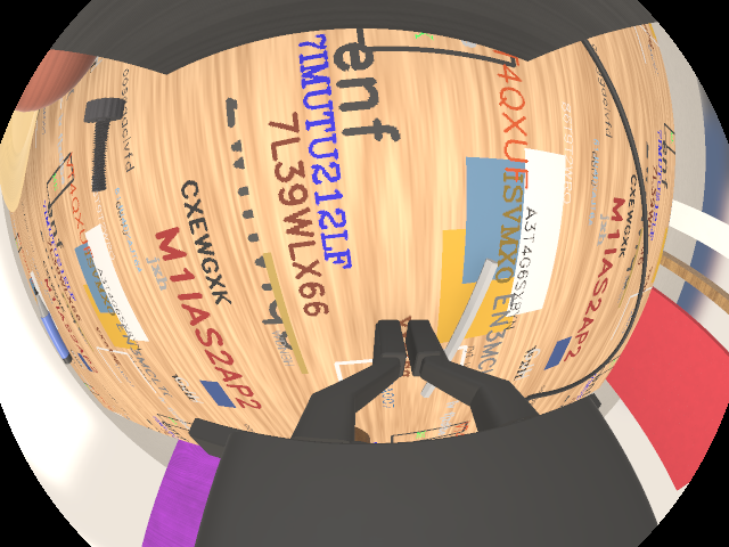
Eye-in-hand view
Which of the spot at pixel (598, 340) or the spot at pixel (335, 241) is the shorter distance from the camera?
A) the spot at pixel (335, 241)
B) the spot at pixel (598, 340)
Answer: A) the spot at pixel (335, 241)
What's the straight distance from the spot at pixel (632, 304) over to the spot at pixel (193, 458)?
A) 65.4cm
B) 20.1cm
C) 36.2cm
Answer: A) 65.4cm
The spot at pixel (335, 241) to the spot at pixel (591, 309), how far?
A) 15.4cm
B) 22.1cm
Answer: A) 15.4cm
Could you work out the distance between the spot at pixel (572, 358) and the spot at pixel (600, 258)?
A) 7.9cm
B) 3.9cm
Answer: A) 7.9cm
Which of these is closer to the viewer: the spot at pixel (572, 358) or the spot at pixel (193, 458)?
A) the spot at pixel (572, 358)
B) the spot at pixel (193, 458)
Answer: A) the spot at pixel (572, 358)
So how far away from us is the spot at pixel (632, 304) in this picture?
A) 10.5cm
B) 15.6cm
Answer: A) 10.5cm
